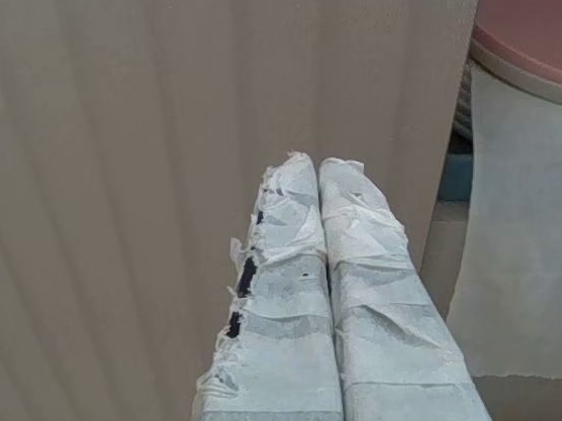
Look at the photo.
camera range to the ribbed cabinet door seen at [19, 103]: 37.2 centimetres.
pixel [350, 134] observed depth: 38.2 centimetres.
true distance pixel [34, 261] to the ribbed cabinet door seen at [19, 103]: 14.1 centimetres.
pixel [494, 108] distance from viewpoint: 44.7 centimetres.
